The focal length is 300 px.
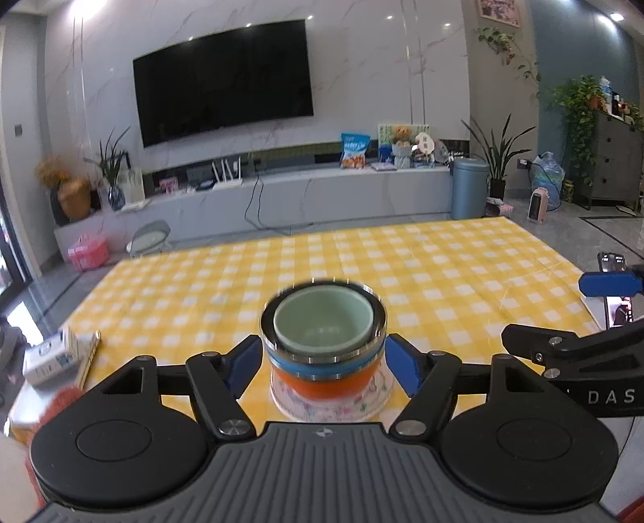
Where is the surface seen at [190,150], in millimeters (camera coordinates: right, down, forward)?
(-929, -830, 1842)

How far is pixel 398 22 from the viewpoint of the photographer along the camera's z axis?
149.7cm

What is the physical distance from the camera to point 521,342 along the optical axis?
12.5 centimetres

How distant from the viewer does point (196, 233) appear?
187.1cm

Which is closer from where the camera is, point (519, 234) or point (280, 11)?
point (519, 234)

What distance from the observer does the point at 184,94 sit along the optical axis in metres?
1.569

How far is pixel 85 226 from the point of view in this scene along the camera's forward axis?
1753 mm

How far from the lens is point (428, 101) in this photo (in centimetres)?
179.6

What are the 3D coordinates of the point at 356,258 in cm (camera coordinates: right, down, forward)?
(6.8, -2.1, 61.8)

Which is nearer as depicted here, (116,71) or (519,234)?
(519,234)

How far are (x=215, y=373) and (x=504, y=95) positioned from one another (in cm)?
261.7

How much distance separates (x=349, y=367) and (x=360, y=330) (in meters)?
0.041

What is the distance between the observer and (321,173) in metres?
1.877

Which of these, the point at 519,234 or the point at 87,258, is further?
the point at 87,258

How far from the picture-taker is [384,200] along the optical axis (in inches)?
73.98

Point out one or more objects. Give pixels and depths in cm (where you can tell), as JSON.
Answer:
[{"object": "phone", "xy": [617, 309]}, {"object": "steel bowl", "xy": [378, 322], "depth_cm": 27.6}, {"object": "white carton", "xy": [52, 354]}, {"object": "pale green bowl", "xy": [322, 322], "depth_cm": 30.9}, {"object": "desk", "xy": [463, 257], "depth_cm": 58.7}, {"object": "small patterned plate", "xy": [332, 406], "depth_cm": 29.3}]

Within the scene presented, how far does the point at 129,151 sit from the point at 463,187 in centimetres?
234.4

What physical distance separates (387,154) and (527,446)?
2116 millimetres
